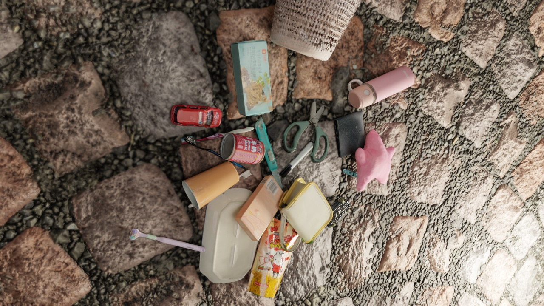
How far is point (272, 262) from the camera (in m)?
1.040
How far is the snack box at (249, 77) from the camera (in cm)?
94.3
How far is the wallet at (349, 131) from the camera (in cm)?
113.2
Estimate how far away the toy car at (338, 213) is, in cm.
115.6
